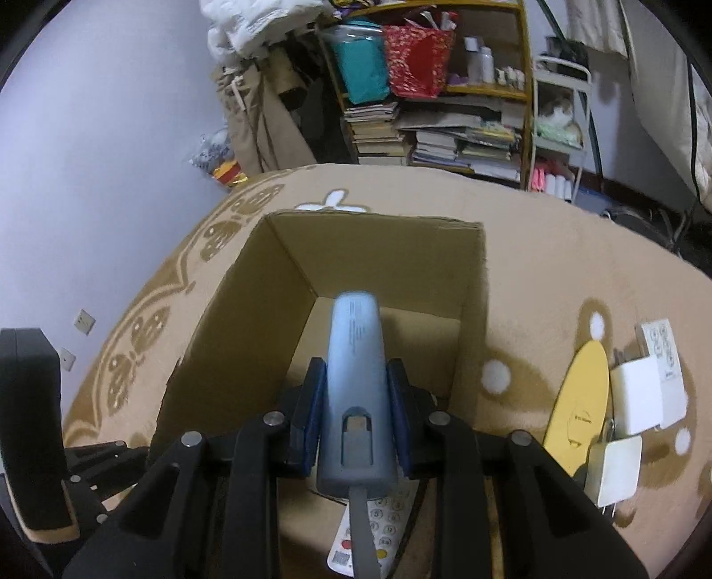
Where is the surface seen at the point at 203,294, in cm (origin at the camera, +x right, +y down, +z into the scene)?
(-20.0, -0.3, 32.5)

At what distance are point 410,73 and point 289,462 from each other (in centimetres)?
91.0

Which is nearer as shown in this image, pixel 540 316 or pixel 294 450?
pixel 294 450

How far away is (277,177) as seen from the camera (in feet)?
1.61

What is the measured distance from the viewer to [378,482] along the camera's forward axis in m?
0.08

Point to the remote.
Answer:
(385,526)

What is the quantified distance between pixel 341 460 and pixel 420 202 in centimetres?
31.4

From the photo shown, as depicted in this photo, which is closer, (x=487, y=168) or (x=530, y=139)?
(x=530, y=139)

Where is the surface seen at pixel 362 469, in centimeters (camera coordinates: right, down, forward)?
(0.3, 5.8, 7.9)

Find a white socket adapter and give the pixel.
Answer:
(663, 347)

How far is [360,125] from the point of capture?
0.89 m

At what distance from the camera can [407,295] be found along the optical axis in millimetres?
211

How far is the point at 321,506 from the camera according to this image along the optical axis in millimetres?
159

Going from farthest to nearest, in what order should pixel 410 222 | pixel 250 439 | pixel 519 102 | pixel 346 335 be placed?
pixel 519 102 > pixel 410 222 > pixel 346 335 > pixel 250 439

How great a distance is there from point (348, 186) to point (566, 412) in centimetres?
38.6

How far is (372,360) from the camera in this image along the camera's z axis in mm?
117

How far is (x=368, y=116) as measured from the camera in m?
0.84

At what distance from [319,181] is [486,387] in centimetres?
38.8

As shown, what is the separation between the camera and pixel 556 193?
2.422 feet

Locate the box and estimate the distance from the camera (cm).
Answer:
[374,220], 15.5 cm
